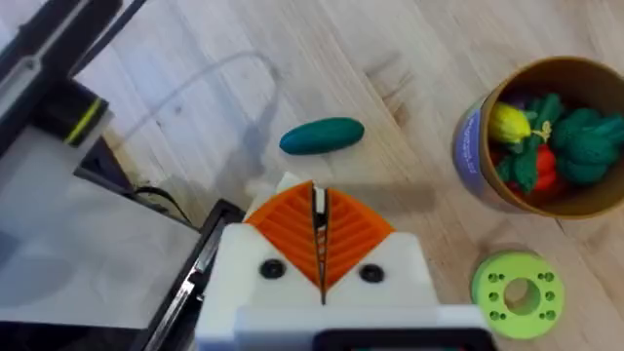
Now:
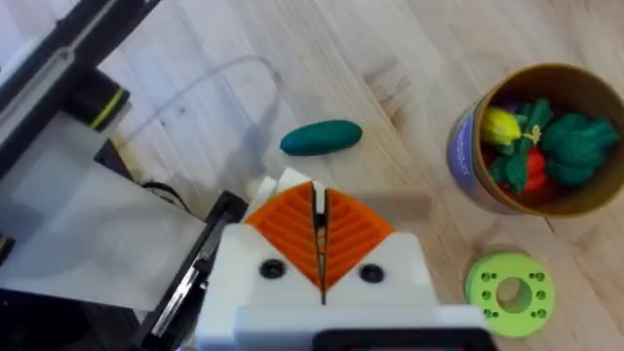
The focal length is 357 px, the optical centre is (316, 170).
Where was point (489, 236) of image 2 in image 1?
[497, 236]
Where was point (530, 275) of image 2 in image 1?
[539, 275]
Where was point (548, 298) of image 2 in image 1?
[557, 299]
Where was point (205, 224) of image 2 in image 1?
[200, 235]
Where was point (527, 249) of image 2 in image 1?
[535, 248]
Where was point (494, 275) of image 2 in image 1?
[502, 276]
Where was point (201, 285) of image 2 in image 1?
[197, 297]
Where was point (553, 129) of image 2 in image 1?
[564, 125]
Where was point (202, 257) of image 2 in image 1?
[197, 270]
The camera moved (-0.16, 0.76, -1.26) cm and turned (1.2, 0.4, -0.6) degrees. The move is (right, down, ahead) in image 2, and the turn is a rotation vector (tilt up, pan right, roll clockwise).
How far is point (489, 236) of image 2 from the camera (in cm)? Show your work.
Match in image 1: (497, 236)
Lens distortion: small
With the camera's turn undone = (497, 236) rotated by (-1.2, -0.4, 0.6) degrees = (494, 245)
Shift in y = 245 − 236 = 9 px, too small to triangulate
Depth ≈ 40.1 cm
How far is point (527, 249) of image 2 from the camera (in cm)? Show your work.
Match in image 1: (535, 248)
Lens distortion: small
With the camera's turn undone = (535, 248) rotated by (-1.2, -0.4, 0.6) degrees = (532, 258)
Shift in y = 258 − 249 = 9 px, too small to triangulate
Depth ≈ 40.0 cm
